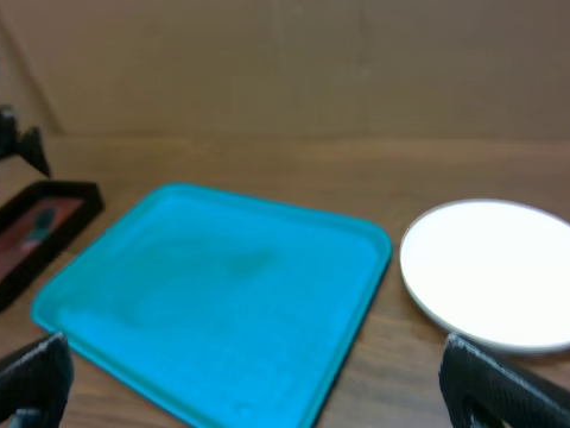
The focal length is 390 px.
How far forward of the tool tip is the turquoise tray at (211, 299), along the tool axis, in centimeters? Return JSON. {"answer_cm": 30.9}
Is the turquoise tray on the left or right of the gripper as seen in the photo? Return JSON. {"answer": "left"}
